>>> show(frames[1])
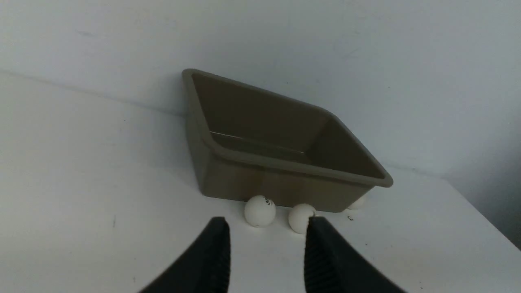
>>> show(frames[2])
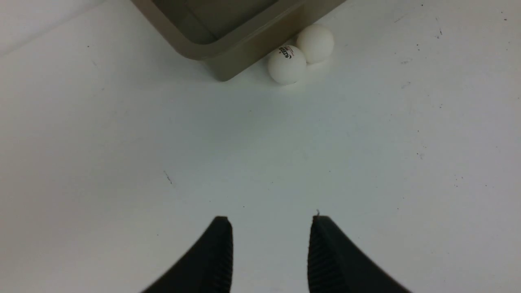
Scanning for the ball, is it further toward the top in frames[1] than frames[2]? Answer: No
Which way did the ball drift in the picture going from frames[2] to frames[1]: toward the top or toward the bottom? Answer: Toward the bottom
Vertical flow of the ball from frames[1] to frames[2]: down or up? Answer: Up
